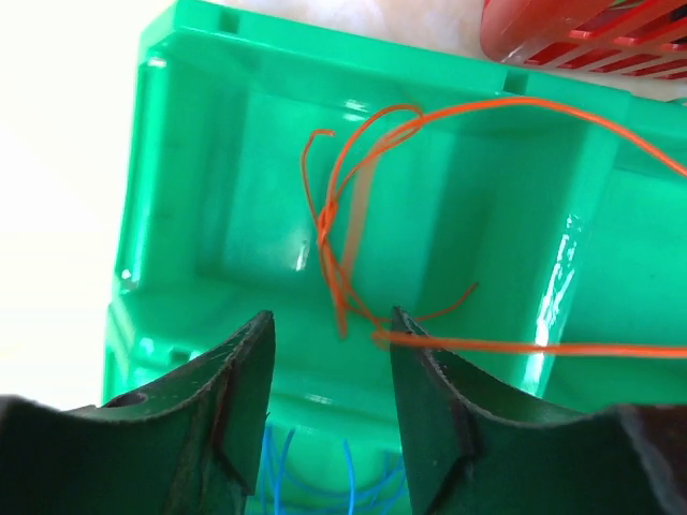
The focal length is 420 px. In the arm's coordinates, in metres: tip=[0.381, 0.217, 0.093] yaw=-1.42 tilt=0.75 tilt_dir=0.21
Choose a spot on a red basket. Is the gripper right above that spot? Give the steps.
Red basket: pixel (633, 38)
Spot straight below the gripper: (340, 284)
Gap right in the picture ≈ 0.095 m
Gap up in the picture ≈ 0.094 m
Picture right, in the arm's axes = (cos(yaw), sin(yaw)) = (cos(-1.42), sin(-1.42)) = (0.150, -0.989)
Picture up, in the arm's axes = (-sin(yaw), cos(yaw)) = (0.989, 0.150)
Move = gap right × picture right + gap up × picture up = 0.095 × (0.150, -0.989) + 0.094 × (0.989, 0.150) = (0.107, -0.080) m
New position = tip + move = (0.381, 0.217) + (0.107, -0.080) = (0.488, 0.137) m
Length of the move = √(0.107² + (-0.080)²) = 0.134 m
Lined up (within 0.02 m)? 0.134 ≥ 0.02, so no
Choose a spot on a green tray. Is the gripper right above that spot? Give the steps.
Green tray: pixel (526, 203)
Spot straight below the gripper: (340, 284)
Gap right in the picture ≈ 0.072 m
Gap up in the picture ≈ 0.042 m
Picture right, in the arm's axes = (cos(yaw), sin(yaw)) = (cos(-1.42), sin(-1.42)) = (0.150, -0.989)
Picture up, in the arm's axes = (-sin(yaw), cos(yaw)) = (0.989, 0.150)
Move = gap right × picture right + gap up × picture up = 0.072 × (0.150, -0.989) + 0.042 × (0.989, 0.150) = (0.052, -0.065) m
New position = tip + move = (0.381, 0.217) + (0.052, -0.065) = (0.433, 0.152) m
Length of the move = √(0.052² + (-0.065)²) = 0.083 m
Lined up (within 0.02 m)? 0.083 ≥ 0.02, so no
